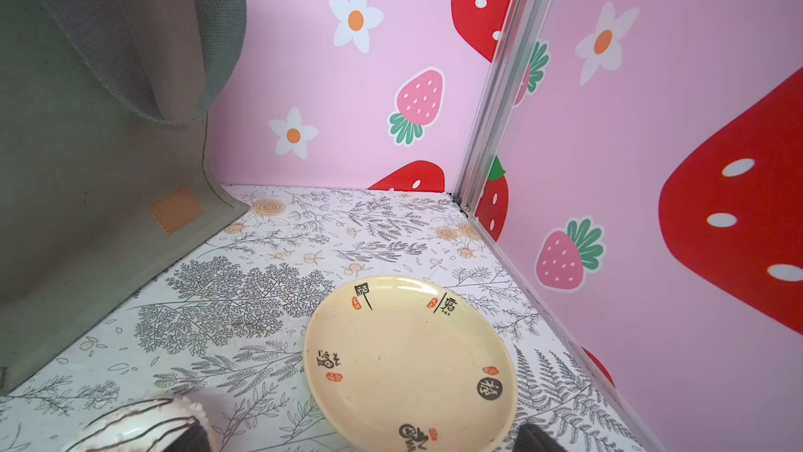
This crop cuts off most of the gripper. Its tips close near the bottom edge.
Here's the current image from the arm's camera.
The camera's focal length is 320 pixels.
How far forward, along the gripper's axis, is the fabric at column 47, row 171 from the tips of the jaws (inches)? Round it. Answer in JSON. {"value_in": 5}
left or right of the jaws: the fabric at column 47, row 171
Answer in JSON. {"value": "left"}
